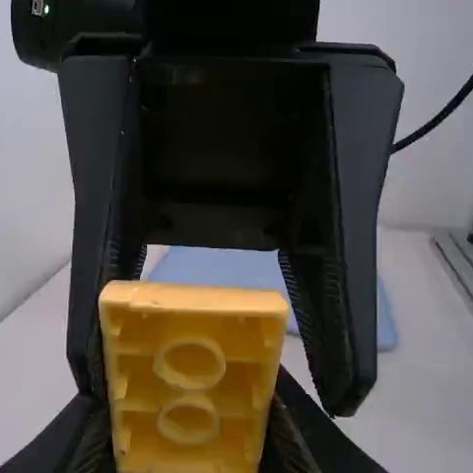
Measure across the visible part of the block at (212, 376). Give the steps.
True span ≈ 3.1 cm
Endpoints: (106, 376), (276, 376)
Span in pixels = 276 - 106 = 170 px
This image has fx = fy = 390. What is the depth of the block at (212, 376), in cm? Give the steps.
Distance from the camera = focal length * true span / span in pixels = 390 * 3.1 / 170 = 7.1 cm
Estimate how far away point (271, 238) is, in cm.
13.6
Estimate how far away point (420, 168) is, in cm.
78.6
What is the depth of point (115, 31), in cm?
17.3
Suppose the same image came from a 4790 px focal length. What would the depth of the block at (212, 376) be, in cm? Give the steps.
Distance from the camera = focal length * true span / span in pixels = 4790 * 3.1 / 170 = 87.3 cm
